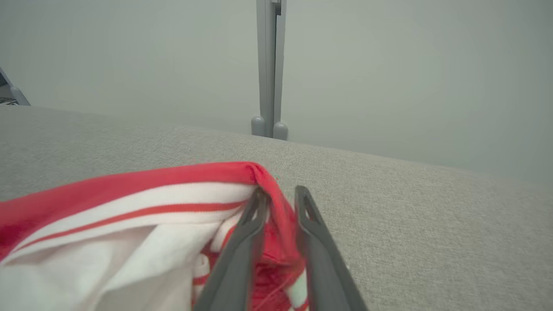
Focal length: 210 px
depth of the spot at (x=390, y=138): 50.6 centimetres
the spot at (x=142, y=154) vs the spot at (x=442, y=102) nearer: the spot at (x=142, y=154)
the spot at (x=269, y=121) ↔ the spot at (x=390, y=138) distance: 30.9 centimetres
the spot at (x=497, y=291) distance to camera: 12.9 centimetres
the spot at (x=509, y=127) depth estimate: 41.8 centimetres
spatial distance the spot at (x=442, y=102) to the spot at (x=497, y=291): 42.2 centimetres
range to the spot at (x=95, y=123): 29.0 centimetres
sensor-to-spot at (x=269, y=121) distance: 58.9 centimetres
